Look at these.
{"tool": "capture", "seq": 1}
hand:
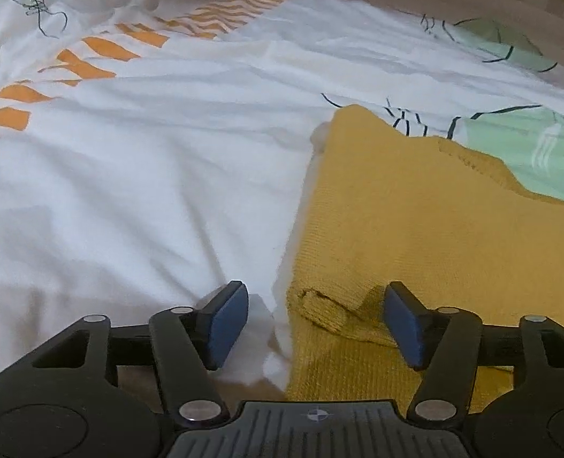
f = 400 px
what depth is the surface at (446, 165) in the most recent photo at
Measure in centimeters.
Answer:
Roughly 21.7 centimeters
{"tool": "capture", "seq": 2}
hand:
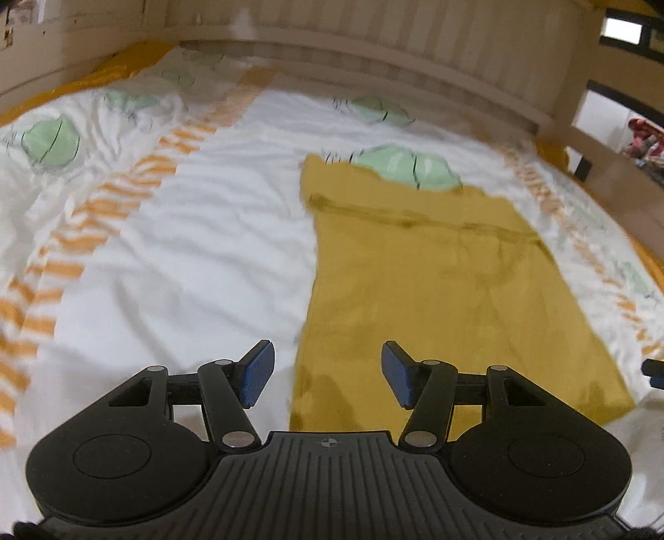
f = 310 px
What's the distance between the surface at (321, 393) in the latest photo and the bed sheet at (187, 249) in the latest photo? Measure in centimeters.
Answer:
Roughly 18.5 centimeters
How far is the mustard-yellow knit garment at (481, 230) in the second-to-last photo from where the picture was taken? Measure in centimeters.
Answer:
Roughly 17.7 centimeters
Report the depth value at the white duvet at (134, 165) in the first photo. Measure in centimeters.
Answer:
Roughly 18.5 centimeters
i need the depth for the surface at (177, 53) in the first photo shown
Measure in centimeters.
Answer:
Roughly 31.7 centimeters
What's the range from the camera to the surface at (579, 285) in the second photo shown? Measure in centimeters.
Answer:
Roughly 38.4 centimeters
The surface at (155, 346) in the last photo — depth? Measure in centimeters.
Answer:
Roughly 18.2 centimeters
